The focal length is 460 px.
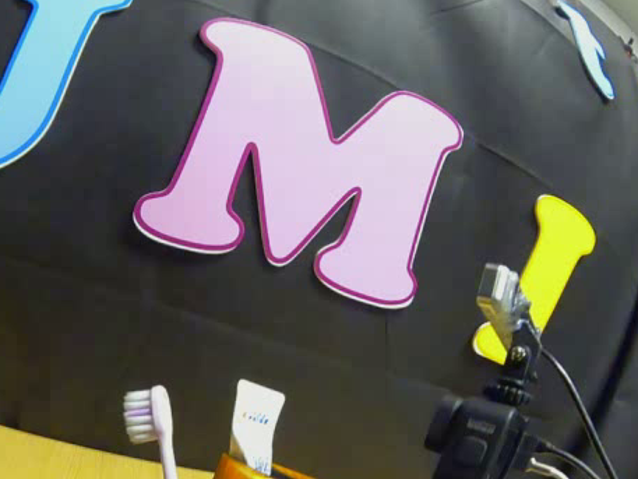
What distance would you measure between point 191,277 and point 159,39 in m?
0.301

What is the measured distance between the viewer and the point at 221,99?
0.449 m

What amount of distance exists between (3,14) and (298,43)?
0.320m

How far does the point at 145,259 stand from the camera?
0.446 m

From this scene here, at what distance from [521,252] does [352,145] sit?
33.4 cm

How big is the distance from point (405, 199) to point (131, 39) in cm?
37.3

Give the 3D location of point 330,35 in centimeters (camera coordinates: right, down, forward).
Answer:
(3.3, -27.9, 49.1)

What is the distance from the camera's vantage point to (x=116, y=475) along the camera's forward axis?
0.434 meters

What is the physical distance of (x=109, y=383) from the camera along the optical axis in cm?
45.9

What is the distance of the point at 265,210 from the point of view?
486 millimetres

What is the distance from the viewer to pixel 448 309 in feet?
2.018

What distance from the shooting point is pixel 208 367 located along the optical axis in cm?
49.9

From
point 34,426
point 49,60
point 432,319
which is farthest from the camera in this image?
point 432,319

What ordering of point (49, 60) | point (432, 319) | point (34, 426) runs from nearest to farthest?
point (49, 60), point (34, 426), point (432, 319)

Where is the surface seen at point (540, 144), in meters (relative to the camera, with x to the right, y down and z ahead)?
(0.363, -0.187, 0.642)

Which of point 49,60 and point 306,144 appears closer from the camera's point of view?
point 49,60

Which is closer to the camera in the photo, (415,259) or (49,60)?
(49,60)

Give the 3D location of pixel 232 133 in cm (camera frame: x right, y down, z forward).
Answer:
(-8.4, -12.9, 45.9)

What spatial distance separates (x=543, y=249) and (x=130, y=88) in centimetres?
62.2

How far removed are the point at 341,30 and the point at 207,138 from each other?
0.236 meters

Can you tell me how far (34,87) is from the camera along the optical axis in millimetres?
363

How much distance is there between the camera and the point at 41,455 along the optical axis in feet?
1.324

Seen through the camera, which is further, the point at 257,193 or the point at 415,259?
the point at 415,259
